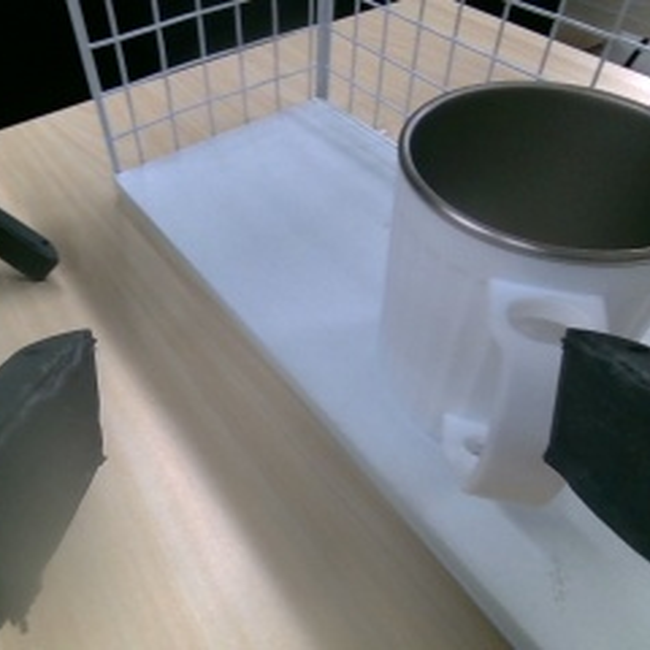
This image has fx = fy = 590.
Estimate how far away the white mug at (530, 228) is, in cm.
19.2
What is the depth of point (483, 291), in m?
0.152
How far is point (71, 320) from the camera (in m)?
0.290
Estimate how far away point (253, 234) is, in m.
0.305
